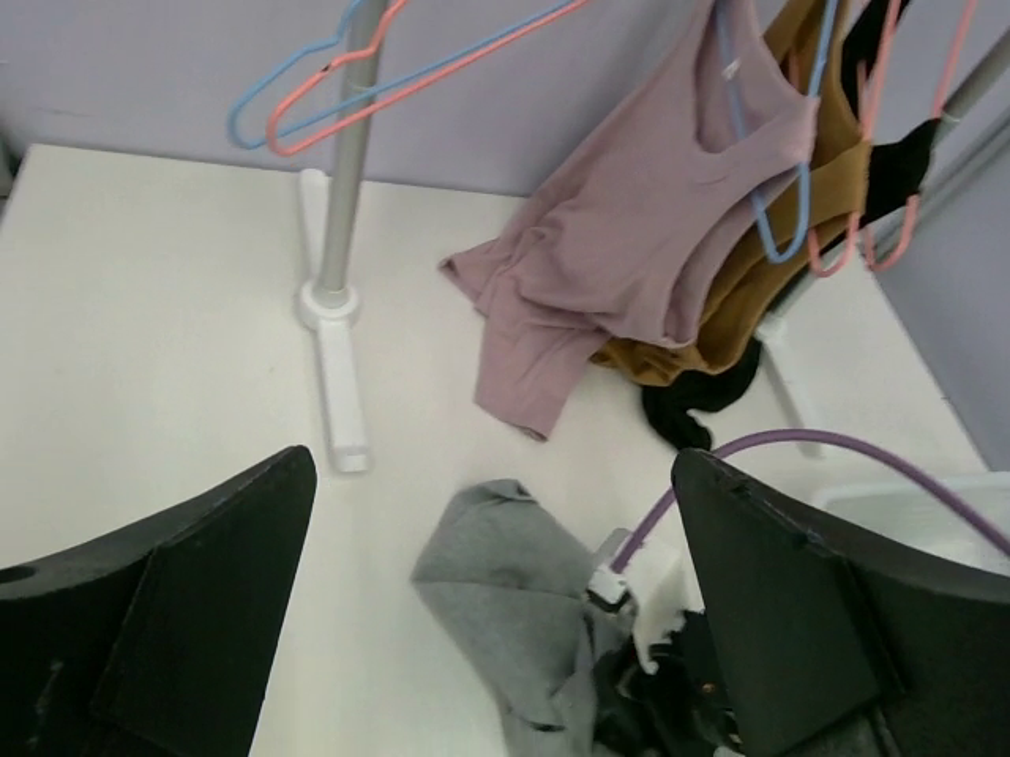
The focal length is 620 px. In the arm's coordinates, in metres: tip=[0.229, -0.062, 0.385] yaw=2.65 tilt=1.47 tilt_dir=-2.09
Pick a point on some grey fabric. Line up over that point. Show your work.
Grey fabric: pixel (502, 574)
Spot straight below the gripper: (365, 690)
Error right in the image ≈ 0.099 m
Error up in the image ≈ 0.091 m
Image right, in the arm's axes = (cos(yaw), sin(yaw)) = (cos(2.65), sin(2.65)) = (-0.882, 0.472)
Image up, in the arm's axes = (-sin(yaw), cos(yaw)) = (-0.472, -0.882)
Move = error right × image right + error up × image up = 0.099 × (-0.882, 0.472) + 0.091 × (-0.472, -0.882) = (-0.130, -0.034) m
Target = tip + move = (0.229, -0.062) + (-0.130, -0.034) = (0.099, -0.096) m
Distance to move = √((-0.130)² + (-0.034)²) = 0.134 m
Lined up before the move (within 0.02 m)? 0.134 ≥ 0.02, so no
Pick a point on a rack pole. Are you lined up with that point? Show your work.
Rack pole: pixel (359, 74)
Spot straight below the gripper: (365, 690)
Error right in the image ≈ -0.076 m
Error up in the image ≈ 0.334 m
Image right, in the arm's axes = (cos(yaw), sin(yaw)) = (cos(2.65), sin(2.65)) = (-0.882, 0.472)
Image up, in the arm's axes = (-sin(yaw), cos(yaw)) = (-0.472, -0.882)
Move = error right × image right + error up × image up = -0.076 × (-0.882, 0.472) + 0.334 × (-0.472, -0.882) = (-0.091, -0.330) m
Target = tip + move = (0.229, -0.062) + (-0.091, -0.330) = (0.138, -0.392) m
Distance to move = √((-0.091)² + (-0.330)²) = 0.342 m
Lined up (within 0.02 m)? 0.342 ≥ 0.02, so no
